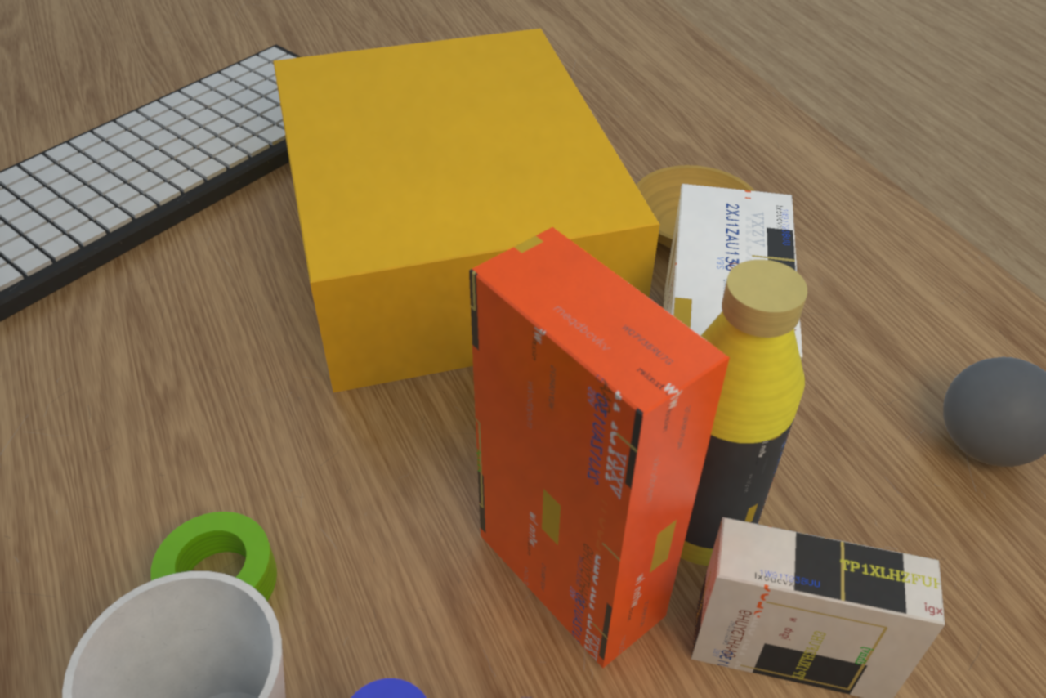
Q1. What depth would a depth sensor at the camera report for the spot at pixel (918, 333)?
A1. about 0.554 m

Q2. What depth would a depth sensor at the camera report for the ball at (999, 411)?
A2. about 0.450 m

Q3. What depth would a depth sensor at the camera report for the keyboard at (136, 177)?
A3. about 0.634 m

Q4. What depth would a depth sensor at the camera report for the box at (587, 436)?
A4. about 0.315 m

Q5. What depth would a depth sensor at the camera report for the spot at pixel (254, 696)?
A5. about 0.390 m

Q6. What depth would a depth sensor at the camera report for the spot at pixel (811, 371)?
A6. about 0.532 m

Q7. How far does the camera sit from the spot at pixel (790, 376)?
A7. about 0.360 m

Q8. Looking at this photo, what's the depth of the spot at pixel (963, 132)?
A8. about 2.001 m

